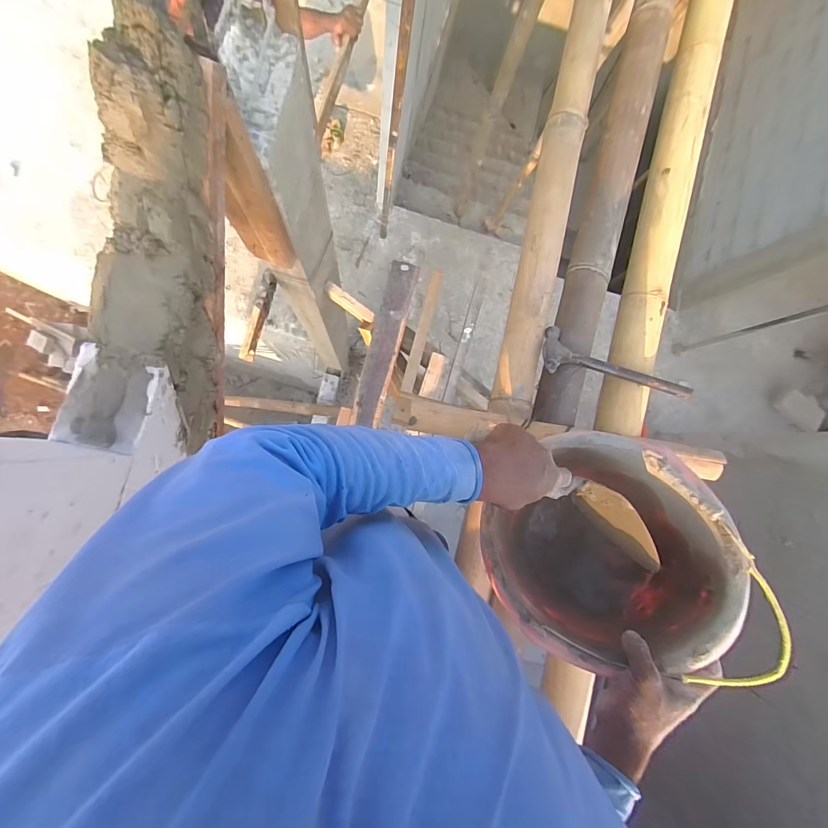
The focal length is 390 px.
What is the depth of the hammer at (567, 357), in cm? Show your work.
Opposite edges: (545, 330), (690, 396)
Actual size across the line of sight ~ 29.2 cm
Size in the image = sqrt((690 - 545)**2 + (396 - 330)**2) = 159 px
Depth = focal length * actual size / size in the image = 390 * 29.2 / 159 = 71.6 cm
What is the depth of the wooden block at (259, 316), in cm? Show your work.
Opposite edges: (271, 273), (245, 360)
Actual size across the line of sight ~ 26.7 cm
Size in the image = sqrt((271 - 245)**2 + (360 - 273)**2) = 91 px
Depth = focal length * actual size / size in the image = 390 * 26.7 / 91 = 114.4 cm
